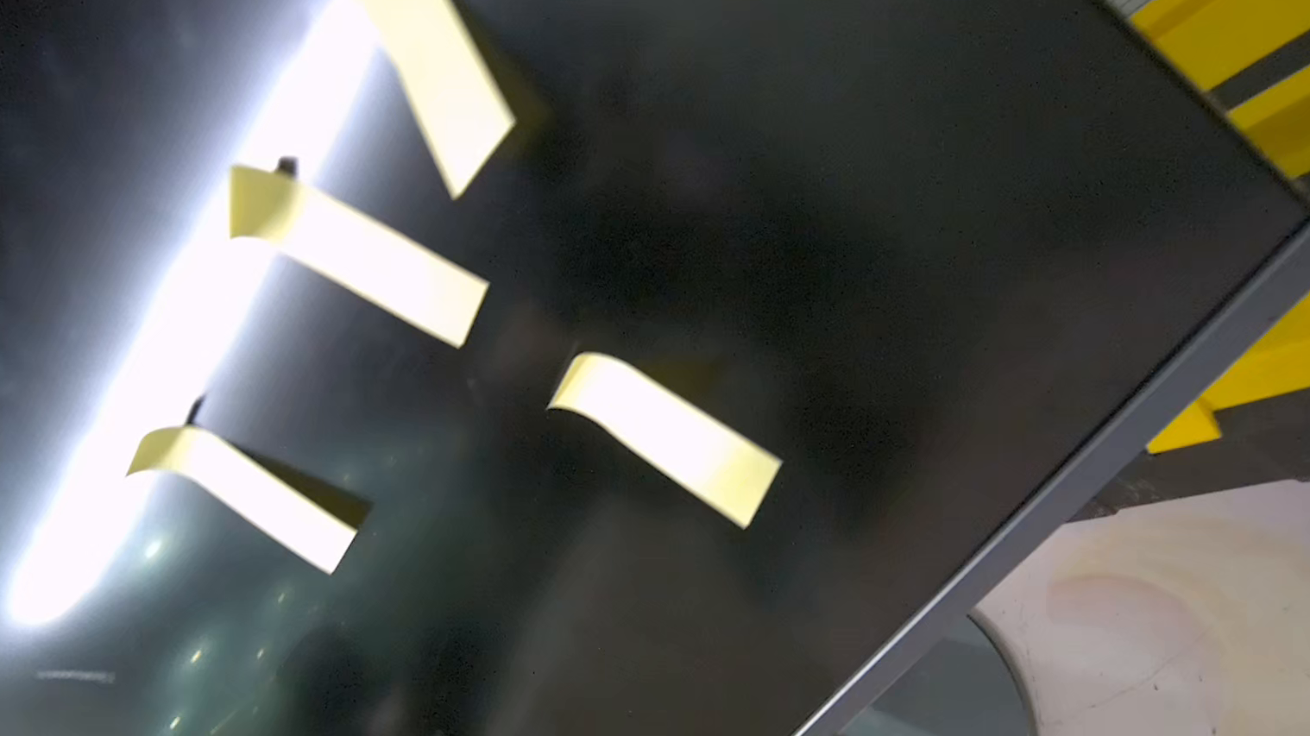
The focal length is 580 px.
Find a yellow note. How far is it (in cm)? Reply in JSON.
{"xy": [705, 456], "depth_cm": 16.5}
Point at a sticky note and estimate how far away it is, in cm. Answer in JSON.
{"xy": [182, 449], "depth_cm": 19.0}
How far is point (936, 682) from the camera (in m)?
0.410
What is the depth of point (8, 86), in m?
0.144
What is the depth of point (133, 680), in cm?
24.3
